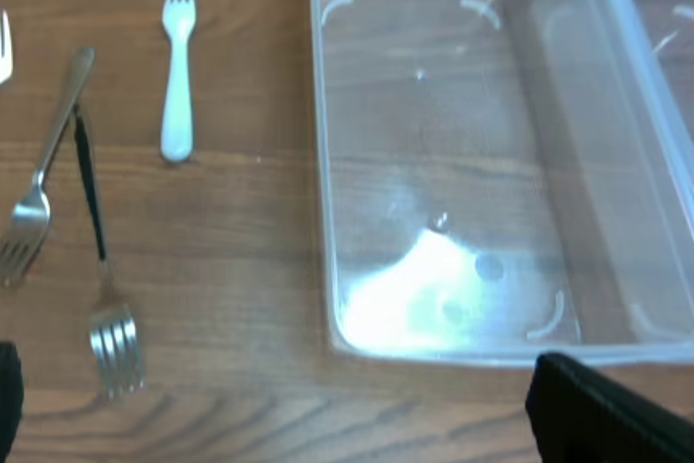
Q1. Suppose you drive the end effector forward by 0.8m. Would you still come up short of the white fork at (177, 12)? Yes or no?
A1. No.

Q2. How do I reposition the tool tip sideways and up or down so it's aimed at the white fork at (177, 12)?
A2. Left: 0.079m, up: 0.013m.

